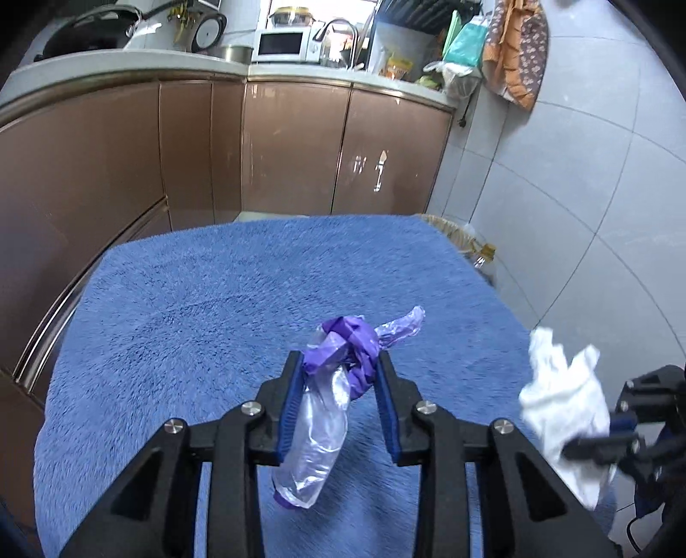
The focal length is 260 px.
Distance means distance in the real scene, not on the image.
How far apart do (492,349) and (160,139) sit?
76.7 cm

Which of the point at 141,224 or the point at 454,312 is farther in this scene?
the point at 141,224

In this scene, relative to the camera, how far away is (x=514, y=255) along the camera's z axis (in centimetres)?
73.3

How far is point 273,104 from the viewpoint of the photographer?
0.88 m

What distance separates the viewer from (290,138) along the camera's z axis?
988 millimetres

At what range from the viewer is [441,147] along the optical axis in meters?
0.99

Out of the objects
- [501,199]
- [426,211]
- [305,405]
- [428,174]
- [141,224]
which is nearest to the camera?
[305,405]

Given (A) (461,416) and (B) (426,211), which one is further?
(B) (426,211)

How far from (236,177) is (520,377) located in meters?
1.21

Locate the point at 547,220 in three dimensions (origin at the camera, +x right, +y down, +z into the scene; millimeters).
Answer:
(612, -199, 571)

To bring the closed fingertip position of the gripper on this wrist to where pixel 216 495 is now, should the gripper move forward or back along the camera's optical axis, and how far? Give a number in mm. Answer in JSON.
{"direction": "back", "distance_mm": 88}

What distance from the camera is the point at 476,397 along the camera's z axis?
217mm

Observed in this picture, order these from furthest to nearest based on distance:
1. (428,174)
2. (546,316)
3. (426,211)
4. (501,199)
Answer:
(426,211) → (428,174) → (501,199) → (546,316)

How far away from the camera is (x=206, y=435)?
0.225ft

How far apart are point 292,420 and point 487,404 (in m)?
0.22

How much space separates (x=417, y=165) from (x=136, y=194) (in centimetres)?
108.4

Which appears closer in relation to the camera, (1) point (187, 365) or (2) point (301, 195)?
(1) point (187, 365)

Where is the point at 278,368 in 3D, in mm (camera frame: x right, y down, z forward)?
(-53, 69, 217)

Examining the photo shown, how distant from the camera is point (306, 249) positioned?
355 mm

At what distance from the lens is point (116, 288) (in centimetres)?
24.2

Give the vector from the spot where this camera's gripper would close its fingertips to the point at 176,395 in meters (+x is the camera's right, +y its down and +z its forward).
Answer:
(-0.135, 0.054, 0.045)

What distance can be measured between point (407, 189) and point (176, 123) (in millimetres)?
993

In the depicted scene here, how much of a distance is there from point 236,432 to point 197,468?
24 millimetres

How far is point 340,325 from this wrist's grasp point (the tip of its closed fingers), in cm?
2.2

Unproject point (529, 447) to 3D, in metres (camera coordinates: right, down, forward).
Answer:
(0.058, 0.049, 0.053)

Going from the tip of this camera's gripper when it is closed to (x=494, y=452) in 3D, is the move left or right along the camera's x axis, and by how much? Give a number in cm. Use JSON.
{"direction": "right", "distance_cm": 4.6}

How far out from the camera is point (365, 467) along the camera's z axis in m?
0.16
